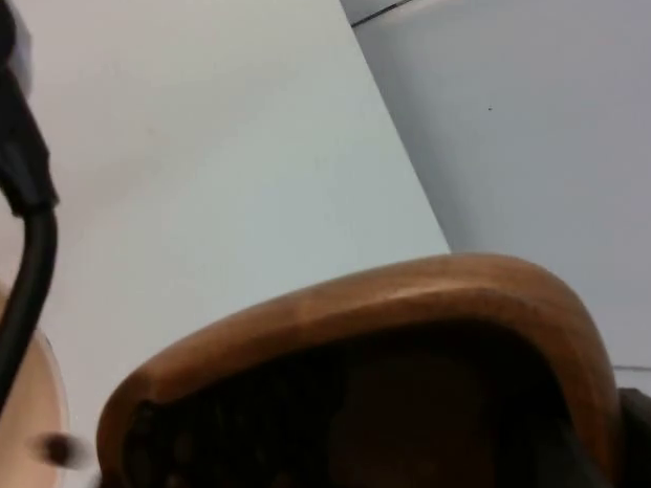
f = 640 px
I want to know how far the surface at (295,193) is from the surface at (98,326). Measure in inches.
Somewhere around 7.3 inches.
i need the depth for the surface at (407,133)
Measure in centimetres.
The depth is 62.3 centimetres.
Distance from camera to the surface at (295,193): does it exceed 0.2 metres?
yes
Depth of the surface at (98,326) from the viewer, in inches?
It's about 14.9 inches away.
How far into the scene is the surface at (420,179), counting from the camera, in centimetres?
About 64.4 centimetres from the camera.
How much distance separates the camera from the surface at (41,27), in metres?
It's about 0.373 metres away.
